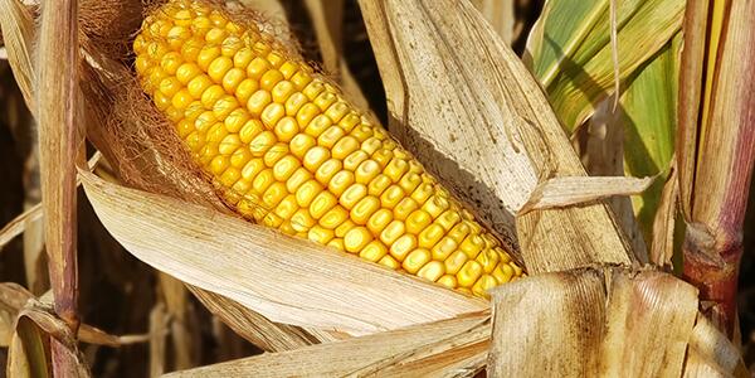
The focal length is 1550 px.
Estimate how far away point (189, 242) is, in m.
0.639
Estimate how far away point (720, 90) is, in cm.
58.1
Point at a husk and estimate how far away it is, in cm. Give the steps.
Position in the image: (268, 266)
Endpoints: (95, 209), (483, 308)
Span in the image = √((483 - 95)² + (308 - 209)²) = 400 px
Physical span ≈ 16.5 cm
Distance = focal length · physical span / span in the image = 1550 · 16.5 / 400 = 63.9 cm
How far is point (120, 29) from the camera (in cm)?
70.2
